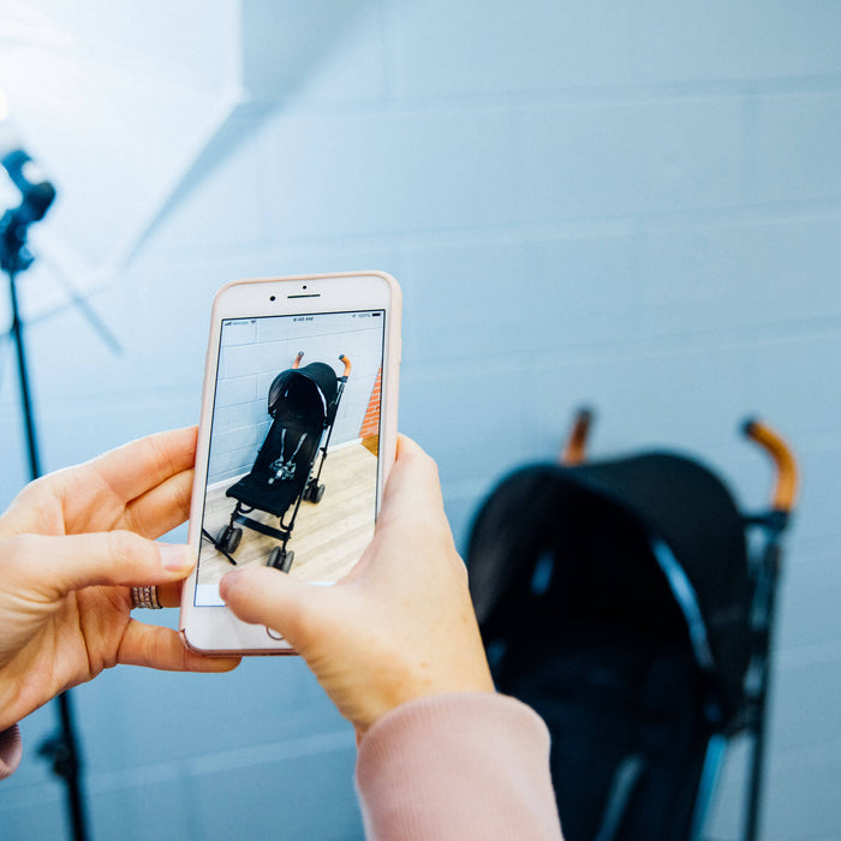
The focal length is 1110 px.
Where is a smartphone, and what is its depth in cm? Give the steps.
Position in the image: (288, 437)
Endpoints: (231, 650), (335, 275)
Size in pixels = sqrt((335 - 231)**2 + (650 - 275)**2) = 389 px
Real size ~ 15.9 cm
Depth = focal length * real size / size in pixels = 1110 * 15.9 / 389 = 45.4 cm
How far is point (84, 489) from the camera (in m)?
0.46
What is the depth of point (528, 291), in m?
0.64
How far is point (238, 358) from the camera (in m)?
0.46
